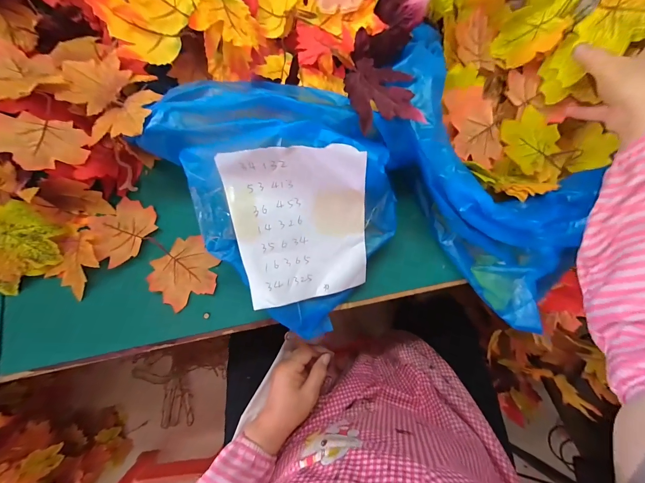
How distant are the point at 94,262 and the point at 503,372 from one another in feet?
2.79

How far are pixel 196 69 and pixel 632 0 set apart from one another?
0.51 m

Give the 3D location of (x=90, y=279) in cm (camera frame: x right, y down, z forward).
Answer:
(-28.7, 4.7, 35.1)

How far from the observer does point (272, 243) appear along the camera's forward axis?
1.012 feet

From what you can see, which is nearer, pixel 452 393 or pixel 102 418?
pixel 452 393

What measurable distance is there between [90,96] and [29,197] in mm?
136

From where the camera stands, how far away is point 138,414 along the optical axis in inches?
38.99

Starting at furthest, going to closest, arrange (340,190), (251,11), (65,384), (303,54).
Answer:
(65,384)
(251,11)
(303,54)
(340,190)

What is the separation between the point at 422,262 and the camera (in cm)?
40.3

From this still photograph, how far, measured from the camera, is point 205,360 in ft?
3.31

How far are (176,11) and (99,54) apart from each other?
0.12 meters

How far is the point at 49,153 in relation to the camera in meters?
0.33

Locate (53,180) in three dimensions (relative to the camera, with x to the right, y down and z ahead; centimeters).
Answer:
(-31.9, -7.2, 33.7)

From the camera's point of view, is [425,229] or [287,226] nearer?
[287,226]

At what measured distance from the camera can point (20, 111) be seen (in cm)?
33.7

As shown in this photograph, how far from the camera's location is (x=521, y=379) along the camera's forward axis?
2.317 feet

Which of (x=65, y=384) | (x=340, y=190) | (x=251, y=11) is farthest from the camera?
(x=65, y=384)

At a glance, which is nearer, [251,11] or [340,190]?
[340,190]

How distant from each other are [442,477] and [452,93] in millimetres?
414

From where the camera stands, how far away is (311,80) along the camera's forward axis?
319 millimetres

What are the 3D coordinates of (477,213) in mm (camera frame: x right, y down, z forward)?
(172, -31, 313)

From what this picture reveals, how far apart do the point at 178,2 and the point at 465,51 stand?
1.211ft

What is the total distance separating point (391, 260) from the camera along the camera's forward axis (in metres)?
0.41
